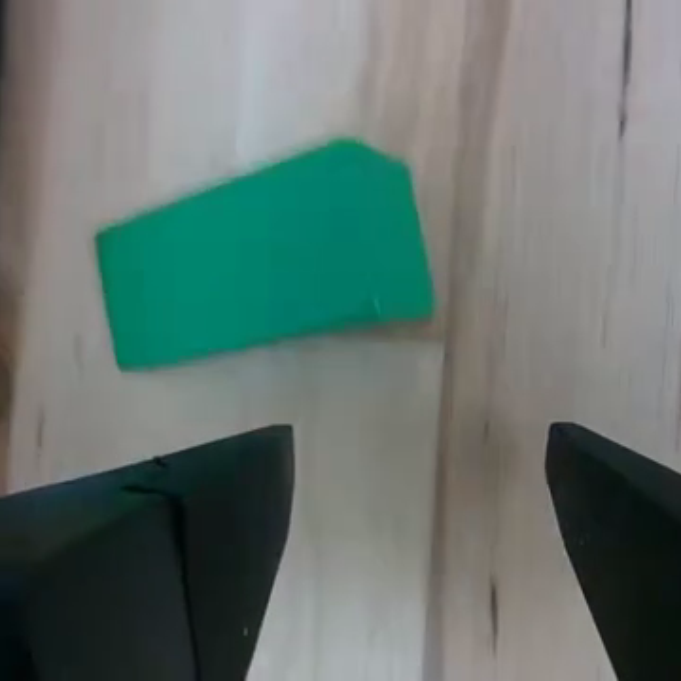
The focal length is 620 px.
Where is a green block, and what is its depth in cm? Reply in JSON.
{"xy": [267, 250], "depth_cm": 10.9}
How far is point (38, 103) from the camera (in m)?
0.124
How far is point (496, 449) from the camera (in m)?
0.116
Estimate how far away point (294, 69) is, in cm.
11.9
